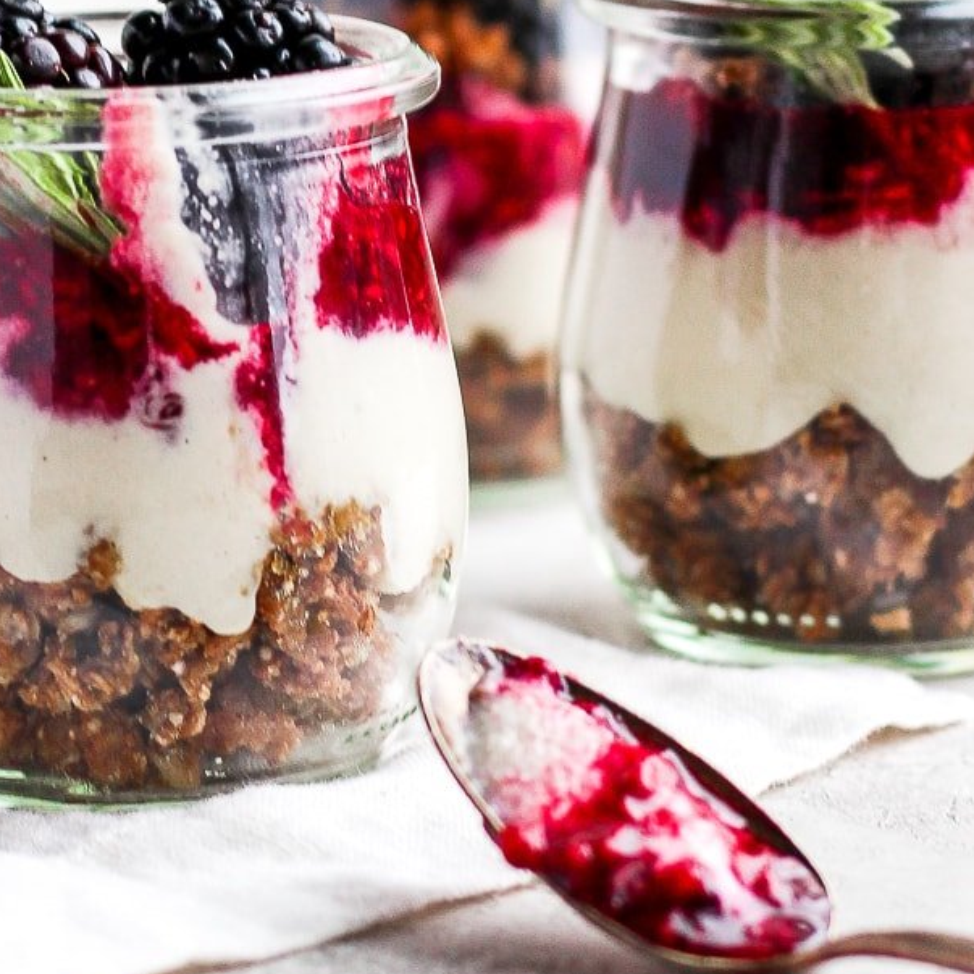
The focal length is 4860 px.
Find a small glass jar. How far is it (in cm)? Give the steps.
Position in the image: (136, 427)
Edges: (107, 20), (107, 800)
Size in the image = 800 - 20 = 780 px
Physical size ≈ 8.3 cm
Depth = focal length · physical size / size in the image = 4860 · 8.3 / 780 = 51.7 cm
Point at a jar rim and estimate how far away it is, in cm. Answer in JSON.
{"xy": [83, 107], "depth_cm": 50.6}
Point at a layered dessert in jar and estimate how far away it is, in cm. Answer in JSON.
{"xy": [871, 256], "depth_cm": 54.8}
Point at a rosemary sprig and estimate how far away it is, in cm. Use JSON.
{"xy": [819, 15], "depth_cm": 54.7}
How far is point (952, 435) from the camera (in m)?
0.553
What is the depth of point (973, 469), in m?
0.556
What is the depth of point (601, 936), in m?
0.501
